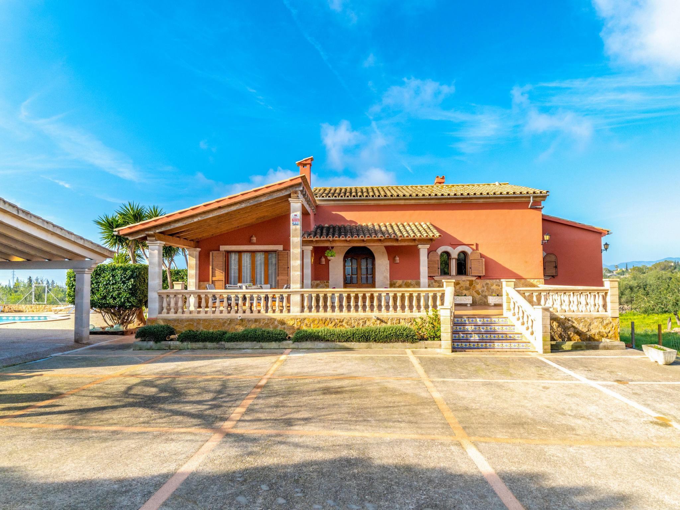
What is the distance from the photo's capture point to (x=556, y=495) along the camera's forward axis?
3.06 metres

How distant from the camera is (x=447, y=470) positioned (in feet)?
11.3

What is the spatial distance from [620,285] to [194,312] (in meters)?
60.3

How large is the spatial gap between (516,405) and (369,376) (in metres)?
2.68

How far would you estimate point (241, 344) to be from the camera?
9742 mm

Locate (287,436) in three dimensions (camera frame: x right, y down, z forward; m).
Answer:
(-0.66, 2.27, 4.22)

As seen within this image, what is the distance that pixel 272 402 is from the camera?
17.6 feet

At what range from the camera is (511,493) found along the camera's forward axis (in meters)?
3.08

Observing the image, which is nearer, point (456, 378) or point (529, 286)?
point (456, 378)

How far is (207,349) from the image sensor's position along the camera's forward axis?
979 cm

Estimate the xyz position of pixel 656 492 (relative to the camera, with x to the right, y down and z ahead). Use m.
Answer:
(2.93, 2.20, 3.13)

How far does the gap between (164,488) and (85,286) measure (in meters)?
9.80

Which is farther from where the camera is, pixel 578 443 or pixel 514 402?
pixel 514 402

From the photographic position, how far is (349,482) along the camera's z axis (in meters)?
3.23

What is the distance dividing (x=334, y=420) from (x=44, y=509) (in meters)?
3.04

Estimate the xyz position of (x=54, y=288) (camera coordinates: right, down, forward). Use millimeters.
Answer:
(-42754, 4993, 50438)

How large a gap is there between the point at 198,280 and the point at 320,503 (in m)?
12.6

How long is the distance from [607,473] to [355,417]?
2.87 meters

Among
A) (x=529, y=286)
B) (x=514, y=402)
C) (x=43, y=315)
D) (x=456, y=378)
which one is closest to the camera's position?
(x=514, y=402)

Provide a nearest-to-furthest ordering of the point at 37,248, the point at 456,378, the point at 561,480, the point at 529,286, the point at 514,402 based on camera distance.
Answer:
the point at 561,480
the point at 514,402
the point at 456,378
the point at 37,248
the point at 529,286

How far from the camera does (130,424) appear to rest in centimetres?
459

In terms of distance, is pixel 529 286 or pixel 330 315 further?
pixel 529 286

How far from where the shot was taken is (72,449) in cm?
391
